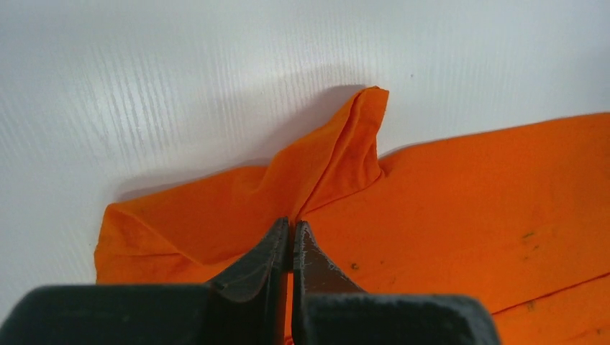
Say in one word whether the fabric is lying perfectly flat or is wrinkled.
Wrinkled
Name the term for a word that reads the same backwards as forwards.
A palindrome
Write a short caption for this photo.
Black gripper over rumpled orange cloth
What depth does the camera see the orange cloth at 468,202 at? (in inches)
10.7 in
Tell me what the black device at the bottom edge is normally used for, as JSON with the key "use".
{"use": "gripping and picking up objects"}
